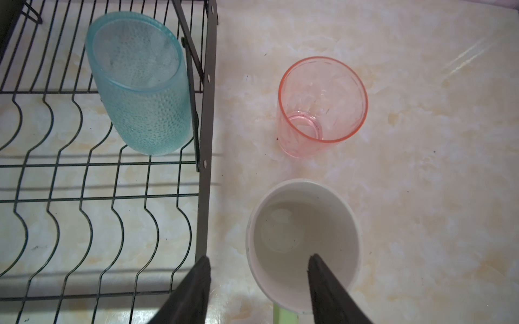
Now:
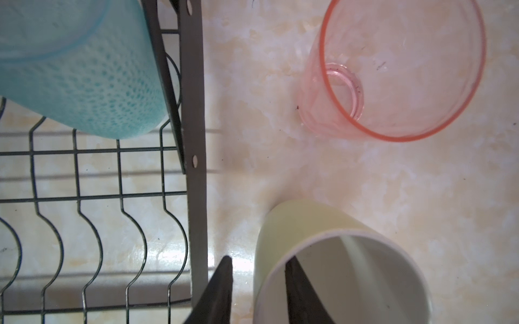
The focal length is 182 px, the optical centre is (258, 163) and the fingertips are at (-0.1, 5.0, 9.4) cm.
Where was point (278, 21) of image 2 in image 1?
[263, 87]
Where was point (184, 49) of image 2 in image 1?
[204, 101]
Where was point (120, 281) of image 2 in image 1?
[127, 278]
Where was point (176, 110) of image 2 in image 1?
[197, 130]
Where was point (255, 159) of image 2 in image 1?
[247, 175]
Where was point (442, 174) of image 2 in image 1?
[390, 187]
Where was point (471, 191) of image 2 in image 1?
[415, 202]
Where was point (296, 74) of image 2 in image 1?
[275, 118]
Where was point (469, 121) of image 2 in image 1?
[401, 149]
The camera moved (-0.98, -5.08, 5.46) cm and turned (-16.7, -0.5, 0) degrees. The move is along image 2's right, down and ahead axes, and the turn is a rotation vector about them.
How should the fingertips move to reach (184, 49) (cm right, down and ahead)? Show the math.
Match in image 1: (204, 101)
Lens distortion: small, but non-square pixels can throw off triangulation
Estimated depth ≈ 10.9 cm
Right of the camera ≈ -4.4 cm
Down from the camera ≈ -6.4 cm
Offset = (right, down, depth) - fingertips = (-4.4, -6.4, 10.9) - (-0.1, 5.0, 9.4) = (-4.3, -11.4, 1.5) cm
Between the fingers? no
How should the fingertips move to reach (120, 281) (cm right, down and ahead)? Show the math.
Match in image 1: (127, 278)
Lens distortion: small
Corrected for the turn = (127, 278) rotated by (16.7, 0.5, 0) degrees = (145, 213)
Parallax in y = 213 - 281 = -68 px
Pixels from centre = 213 - 163 = 50 px
Depth = (focal length · move down - pixels from centre · move ahead) / parallax = (182 · (-5.08) - 50 · 5.46) / (-68) = (-924.56 - 273) / (-68) = -1197.56 / (-68) = 17.6 cm
Right of the camera ≈ -13.4 cm
Down from the camera ≈ 10.8 cm
Offset = (right, down, depth) - fingertips = (-13.4, 10.8, 17.6) - (-0.1, 5.0, 9.4) = (-13.3, 5.8, 8.2) cm
Between the fingers? no
